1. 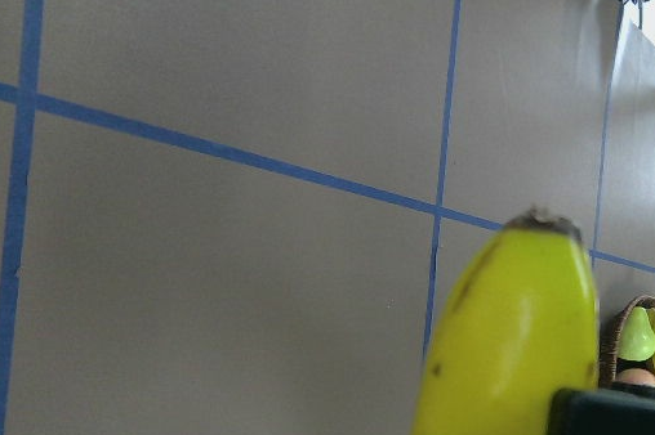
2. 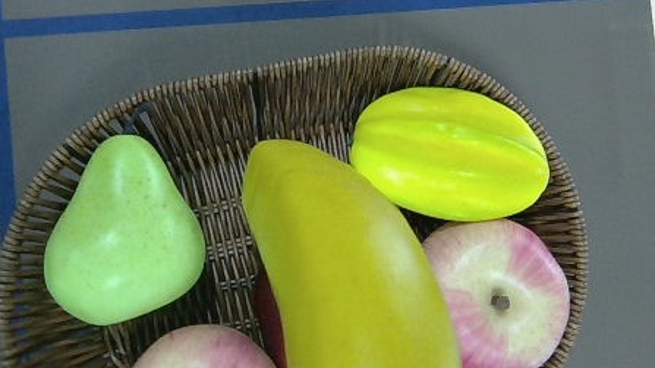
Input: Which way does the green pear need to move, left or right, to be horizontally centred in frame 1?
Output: left
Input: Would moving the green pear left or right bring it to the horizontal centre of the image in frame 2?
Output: right
